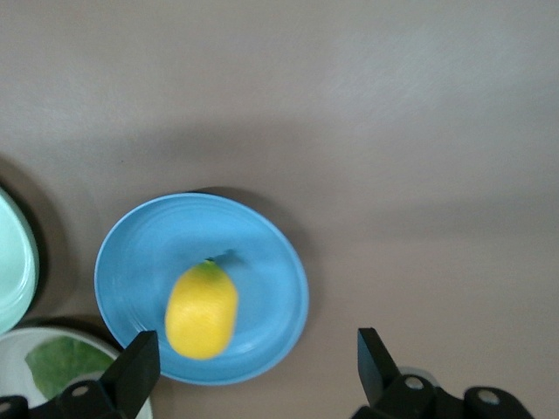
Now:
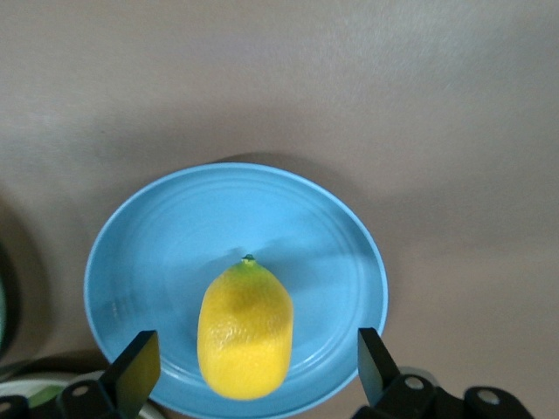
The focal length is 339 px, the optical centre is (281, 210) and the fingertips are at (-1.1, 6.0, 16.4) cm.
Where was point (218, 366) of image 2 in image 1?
[178, 331]
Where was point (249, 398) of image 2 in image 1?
[197, 358]
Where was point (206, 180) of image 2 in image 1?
[187, 202]
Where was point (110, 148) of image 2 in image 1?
[124, 160]
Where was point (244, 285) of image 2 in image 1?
[203, 279]
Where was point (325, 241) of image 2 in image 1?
[266, 254]
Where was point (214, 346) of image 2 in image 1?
[176, 317]
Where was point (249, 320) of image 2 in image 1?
[202, 303]
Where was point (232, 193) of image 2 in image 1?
[205, 213]
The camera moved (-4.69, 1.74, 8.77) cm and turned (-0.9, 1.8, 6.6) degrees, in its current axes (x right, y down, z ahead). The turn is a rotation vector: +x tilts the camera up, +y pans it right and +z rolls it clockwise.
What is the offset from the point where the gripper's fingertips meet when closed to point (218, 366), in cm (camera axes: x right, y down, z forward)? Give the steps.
Match in image 1: (178, 331)
Lens distortion: small
Without the rotation = (178, 331) rotated by (0.9, -1.8, -6.6) degrees = (181, 338)
Disparity in x = 181 - 218 = -37 px
Pixels from centre = 181 - 281 = -100 px
Depth = (focal length * move right - pixels from centre * move ahead) / disparity = (339 * (-4.69) - (-100) * 8.77) / (-37) = (-1589.91 - (-877)) / (-37) = -712.91 / (-37) = 19.3 cm
Right of the camera = (x - centre x) * depth / focal length = (218 - 281) * 19.3 / 339 = -3.6 cm
Down from the camera = (y - centre y) * depth / focal length = (366 - 210) * 19.3 / 339 = 8.9 cm
Offset = (right, down, depth) - fingertips = (-3.6, 8.9, 19.3) - (-1.1, 6.0, 16.4) = (-2.5, 2.9, 2.9) cm
Would closing now pinch that exact spot? no
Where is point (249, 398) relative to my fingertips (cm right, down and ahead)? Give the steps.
Match in image 1: (197, 358)
Lens distortion: small
Without the rotation = (197, 358) rotated by (0.9, -1.8, -6.6) degrees = (204, 362)
Disparity in x = 204 - 249 = -45 px
Pixels from centre = 204 - 281 = -77 px
Depth = (focal length * move right - pixels from centre * move ahead) / disparity = (339 * (-4.69) - (-77) * 8.77) / (-45) = (-1589.91 - (-675.29)) / (-45) = -914.62 / (-45) = 20.3 cm
Right of the camera: about -2.0 cm
Down from the camera: about 11.4 cm
Offset = (right, down, depth) - fingertips = (-2.0, 11.4, 20.3) - (-1.1, 6.0, 16.4) = (-0.9, 5.4, 3.9) cm
Would closing now pinch that exact spot? no
